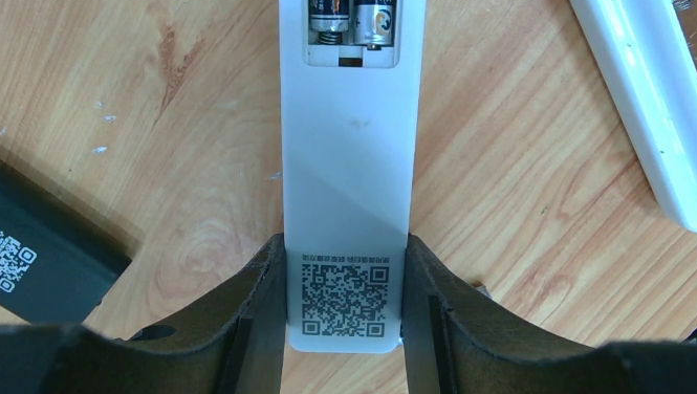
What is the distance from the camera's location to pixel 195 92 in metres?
0.133

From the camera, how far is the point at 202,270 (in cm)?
15.5

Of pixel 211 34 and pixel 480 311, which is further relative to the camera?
pixel 211 34

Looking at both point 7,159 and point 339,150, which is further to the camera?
point 7,159

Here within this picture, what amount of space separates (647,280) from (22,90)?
21.2 cm

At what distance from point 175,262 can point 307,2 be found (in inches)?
3.82

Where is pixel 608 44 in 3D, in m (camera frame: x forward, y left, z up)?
(0.116, -0.068, 0.040)

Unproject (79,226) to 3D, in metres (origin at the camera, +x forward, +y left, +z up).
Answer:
(0.141, 0.084, -0.009)

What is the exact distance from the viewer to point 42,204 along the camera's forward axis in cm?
13.8

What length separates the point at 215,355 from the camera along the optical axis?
0.060m

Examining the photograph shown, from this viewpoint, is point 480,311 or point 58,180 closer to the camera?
point 480,311

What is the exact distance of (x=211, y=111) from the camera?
0.136 metres

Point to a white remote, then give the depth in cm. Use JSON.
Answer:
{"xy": [349, 175], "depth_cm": 11.8}

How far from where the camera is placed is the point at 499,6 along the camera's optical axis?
125 mm

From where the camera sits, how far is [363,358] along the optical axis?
0.556 ft

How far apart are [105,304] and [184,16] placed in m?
0.103

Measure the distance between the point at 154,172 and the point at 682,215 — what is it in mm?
161

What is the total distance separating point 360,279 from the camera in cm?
12.9
